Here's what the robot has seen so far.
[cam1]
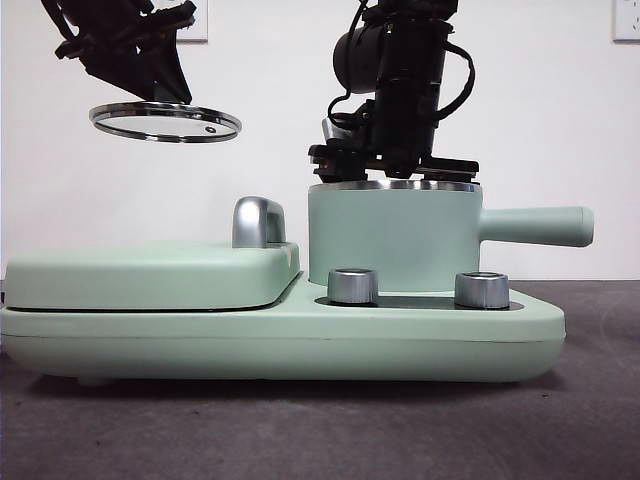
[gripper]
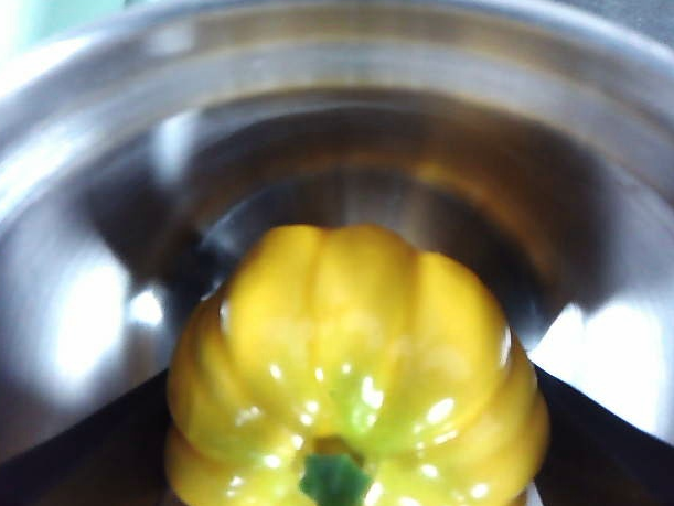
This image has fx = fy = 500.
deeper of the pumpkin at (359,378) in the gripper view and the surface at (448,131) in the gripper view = surface at (448,131) in the gripper view
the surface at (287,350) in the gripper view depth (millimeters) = 77
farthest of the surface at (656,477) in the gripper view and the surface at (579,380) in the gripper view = surface at (579,380) in the gripper view
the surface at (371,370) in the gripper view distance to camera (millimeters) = 74
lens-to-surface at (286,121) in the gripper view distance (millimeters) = 110
